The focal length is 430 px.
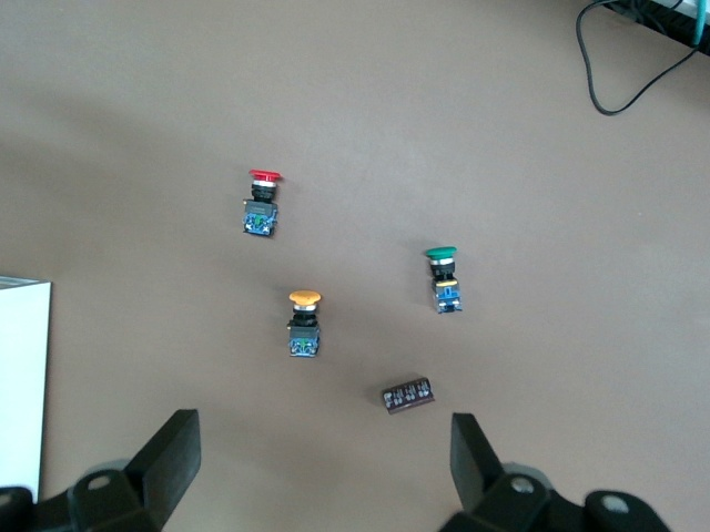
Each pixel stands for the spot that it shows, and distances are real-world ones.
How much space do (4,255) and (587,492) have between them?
84.4cm

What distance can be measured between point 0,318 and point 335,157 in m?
0.42

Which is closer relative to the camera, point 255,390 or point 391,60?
point 391,60

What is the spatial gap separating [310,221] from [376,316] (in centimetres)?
15.0

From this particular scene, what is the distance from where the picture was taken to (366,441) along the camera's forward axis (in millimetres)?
577

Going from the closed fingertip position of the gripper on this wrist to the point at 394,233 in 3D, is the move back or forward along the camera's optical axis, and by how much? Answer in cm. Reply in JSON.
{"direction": "forward", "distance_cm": 38.3}

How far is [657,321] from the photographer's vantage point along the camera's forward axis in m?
0.55

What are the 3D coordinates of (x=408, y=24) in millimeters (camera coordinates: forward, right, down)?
(519, 62, -296)

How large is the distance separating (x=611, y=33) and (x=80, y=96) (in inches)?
26.14

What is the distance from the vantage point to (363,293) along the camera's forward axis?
1.825 feet

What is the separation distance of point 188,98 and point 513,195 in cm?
42.7

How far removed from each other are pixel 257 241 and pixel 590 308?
0.44 meters

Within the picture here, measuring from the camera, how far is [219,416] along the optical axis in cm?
58.0

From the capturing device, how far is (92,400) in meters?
0.58

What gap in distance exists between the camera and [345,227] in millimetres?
549

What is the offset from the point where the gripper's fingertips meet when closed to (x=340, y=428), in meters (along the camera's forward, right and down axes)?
(0.412, -0.013, 0.157)

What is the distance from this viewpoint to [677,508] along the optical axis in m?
0.57

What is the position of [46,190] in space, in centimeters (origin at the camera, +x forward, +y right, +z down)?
(55.8, -40.9, -10.2)

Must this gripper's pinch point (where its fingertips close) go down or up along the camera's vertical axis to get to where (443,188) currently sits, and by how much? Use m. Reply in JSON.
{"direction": "up", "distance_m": 0.159}

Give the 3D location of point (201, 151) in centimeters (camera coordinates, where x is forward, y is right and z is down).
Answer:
(54.5, -19.9, -14.9)

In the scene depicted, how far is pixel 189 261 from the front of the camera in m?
0.56

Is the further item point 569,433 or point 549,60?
point 569,433

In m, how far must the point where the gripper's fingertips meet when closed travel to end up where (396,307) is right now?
0.40

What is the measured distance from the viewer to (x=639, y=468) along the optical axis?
0.57 meters

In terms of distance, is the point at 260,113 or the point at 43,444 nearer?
the point at 260,113
